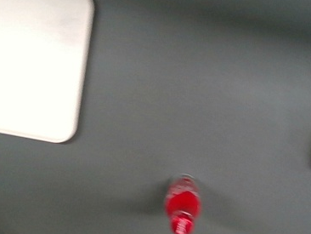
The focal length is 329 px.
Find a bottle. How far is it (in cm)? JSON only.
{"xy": [182, 205], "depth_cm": 45.7}
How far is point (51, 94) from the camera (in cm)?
57.9
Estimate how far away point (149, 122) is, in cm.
58.6
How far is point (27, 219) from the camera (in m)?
0.61
